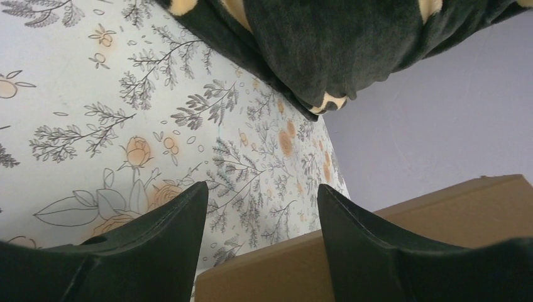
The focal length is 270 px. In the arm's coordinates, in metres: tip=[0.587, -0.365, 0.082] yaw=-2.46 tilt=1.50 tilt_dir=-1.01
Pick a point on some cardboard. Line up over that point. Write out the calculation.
Cardboard: at (474, 214)
Where the gripper would land: (174, 209)
Error right in the image: about 0.025 m
Error up in the image: about -0.024 m
Image right, in the arm's axes = (cos(yaw), sin(yaw)) = (cos(-2.46), sin(-2.46)) = (-0.777, -0.630)
Image up, in the arm's axes = (-sin(yaw), cos(yaw)) = (0.630, -0.777)
Move = error right * image right + error up * image up = 0.025 * (-0.777, -0.630) + (-0.024) * (0.630, -0.777) = (-0.035, 0.003) m
Goal = tip + move = (0.587, -0.365) + (-0.035, 0.003) = (0.552, -0.362) m
Distance to move = sqrt((-0.035)^2 + 0.003^2) = 0.035 m
Already lined up (within 0.02 m)? 0.035 >= 0.02, so no
